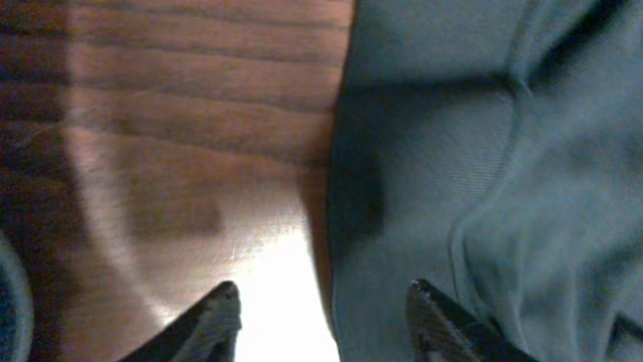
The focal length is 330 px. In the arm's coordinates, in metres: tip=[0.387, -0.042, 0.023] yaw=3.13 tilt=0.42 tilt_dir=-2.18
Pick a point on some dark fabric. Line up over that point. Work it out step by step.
Dark fabric: at (485, 191)
Where the gripper would land: (302, 260)
Offset right in the picture ≈ 0.069 m
Offset up in the picture ≈ 0.027 m
Picture right, in the arm's axes = (cos(yaw), sin(yaw)) = (cos(3.13), sin(3.13)) = (-1.000, 0.012)
Picture up, in the arm's axes = (-sin(yaw), cos(yaw)) = (-0.012, -1.000)
Move = offset right × picture right + offset up × picture up = 0.069 × (-1.000, 0.012) + 0.027 × (-0.012, -1.000) = (-0.069, -0.026) m
Goal = tip + move = (0.387, -0.042) + (-0.069, -0.026) = (0.318, -0.068) m
Length of the move = √((-0.069)² + (-0.026)²) = 0.074 m
Lined up to begin with (within 0.02 m)? 0.074 ≥ 0.02, so no
